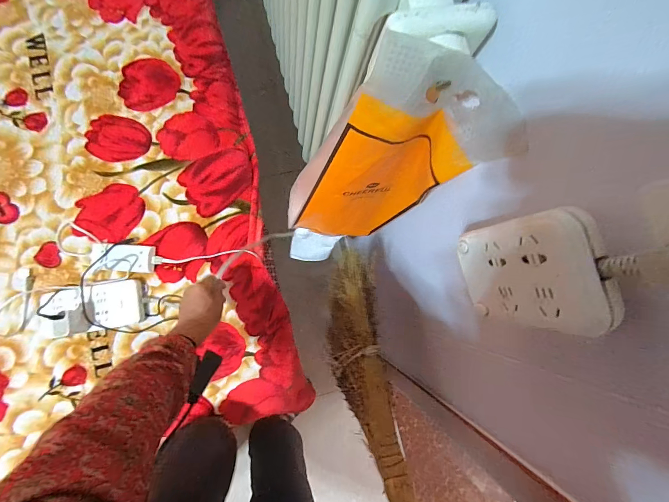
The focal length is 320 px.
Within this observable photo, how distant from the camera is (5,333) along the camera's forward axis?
66.7 centimetres

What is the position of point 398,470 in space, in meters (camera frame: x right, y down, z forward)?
(0.100, 0.340, 0.501)

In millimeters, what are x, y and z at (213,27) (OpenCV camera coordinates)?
(-298, -549, 793)

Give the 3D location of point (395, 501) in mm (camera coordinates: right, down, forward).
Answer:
(92, 380, 489)

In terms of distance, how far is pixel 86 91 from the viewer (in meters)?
0.735

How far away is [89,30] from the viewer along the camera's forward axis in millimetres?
748

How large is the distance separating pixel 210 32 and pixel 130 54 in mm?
191

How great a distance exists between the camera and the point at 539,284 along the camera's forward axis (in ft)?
0.773

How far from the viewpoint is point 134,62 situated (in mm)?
746

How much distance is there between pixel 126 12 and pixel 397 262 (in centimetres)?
85.7

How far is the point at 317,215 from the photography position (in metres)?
0.570

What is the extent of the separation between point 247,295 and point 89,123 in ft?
1.739

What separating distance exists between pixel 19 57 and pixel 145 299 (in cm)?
62.0

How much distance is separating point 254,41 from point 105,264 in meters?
1.052

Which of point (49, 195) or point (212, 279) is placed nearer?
point (212, 279)

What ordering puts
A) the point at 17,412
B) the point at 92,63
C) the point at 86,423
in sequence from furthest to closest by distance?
1. the point at 92,63
2. the point at 17,412
3. the point at 86,423

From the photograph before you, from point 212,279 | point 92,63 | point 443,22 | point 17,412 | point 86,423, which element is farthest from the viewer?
point 92,63

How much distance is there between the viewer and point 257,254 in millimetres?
717

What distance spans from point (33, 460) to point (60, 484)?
0.044m

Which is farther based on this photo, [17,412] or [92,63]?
[92,63]

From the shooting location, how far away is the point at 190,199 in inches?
28.56

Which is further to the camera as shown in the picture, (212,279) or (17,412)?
(17,412)

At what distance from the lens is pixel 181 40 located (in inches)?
30.11
